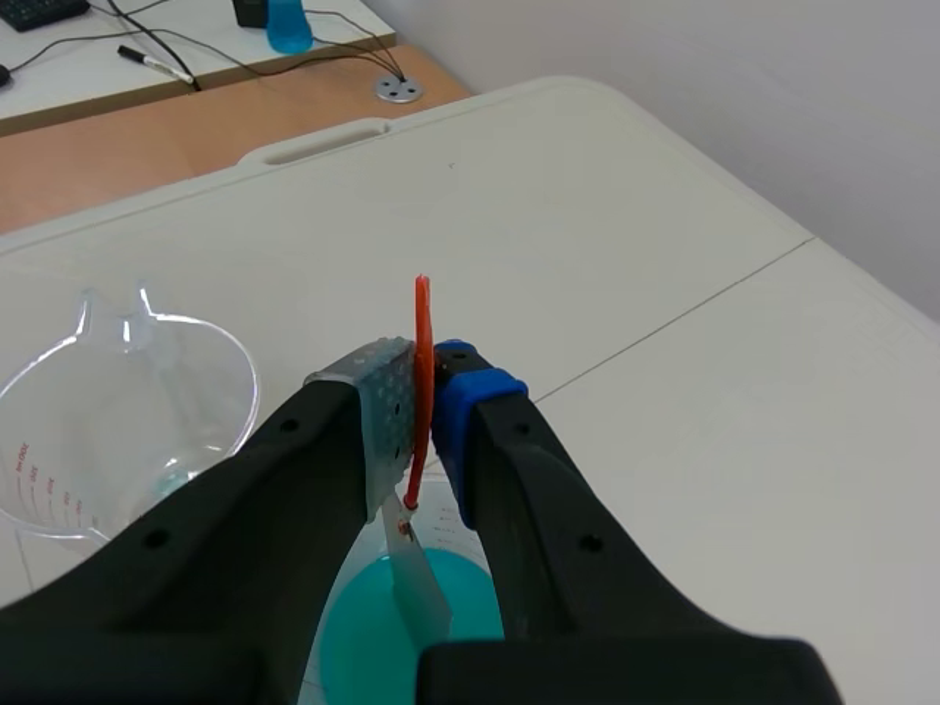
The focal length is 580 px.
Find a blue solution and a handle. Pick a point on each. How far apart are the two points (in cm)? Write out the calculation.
Blue solution: at (288, 28), depth: about 88.8 cm
Handle: at (325, 140), depth: about 45.6 cm
Difference across the image: about 37.7 cm
Depth difference = 88.8 - 45.6 = 43.2 cm
Total distance = sqrt(difference across the image^2 + depth difference^2) = sqrt(37.7^2 + 43.2^2) = 57.3 cm
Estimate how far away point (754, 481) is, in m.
0.310
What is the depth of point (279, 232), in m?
0.380
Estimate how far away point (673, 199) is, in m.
0.444
